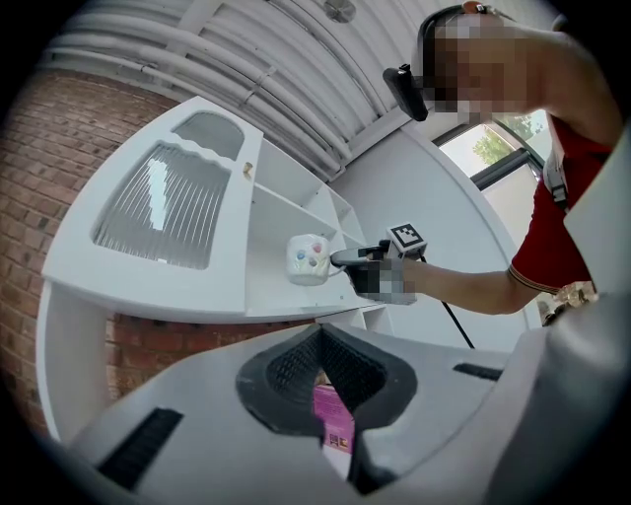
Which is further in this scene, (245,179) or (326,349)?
(245,179)

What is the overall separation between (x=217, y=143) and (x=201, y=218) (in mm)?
252

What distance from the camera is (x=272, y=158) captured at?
58.8cm

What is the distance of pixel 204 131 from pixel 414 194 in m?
1.313

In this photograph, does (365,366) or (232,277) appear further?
(232,277)

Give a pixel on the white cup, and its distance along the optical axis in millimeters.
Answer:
(308,259), 292 millimeters

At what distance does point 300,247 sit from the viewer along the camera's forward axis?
0.301m

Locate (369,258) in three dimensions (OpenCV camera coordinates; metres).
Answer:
(0.105, 0.014, 0.290)

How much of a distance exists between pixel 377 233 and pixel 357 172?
760 millimetres

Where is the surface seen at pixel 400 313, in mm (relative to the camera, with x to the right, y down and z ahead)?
(567, 416, 891)

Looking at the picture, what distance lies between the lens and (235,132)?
36.9cm

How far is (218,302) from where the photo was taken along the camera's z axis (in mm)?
183

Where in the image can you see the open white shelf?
(264, 297)

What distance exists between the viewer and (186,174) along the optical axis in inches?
8.53

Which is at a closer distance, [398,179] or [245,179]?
[245,179]

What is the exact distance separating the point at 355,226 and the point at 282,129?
3.160ft

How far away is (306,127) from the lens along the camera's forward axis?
107.2 cm

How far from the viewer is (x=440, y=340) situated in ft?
2.229

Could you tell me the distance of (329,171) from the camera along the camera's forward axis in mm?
1396
